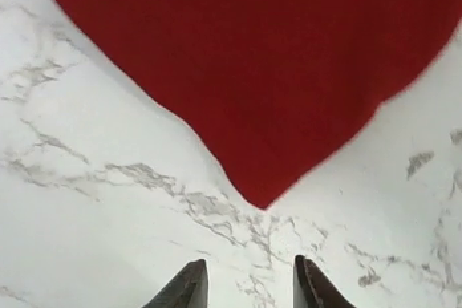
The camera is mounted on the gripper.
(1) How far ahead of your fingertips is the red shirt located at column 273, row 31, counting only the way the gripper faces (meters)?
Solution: 0.103
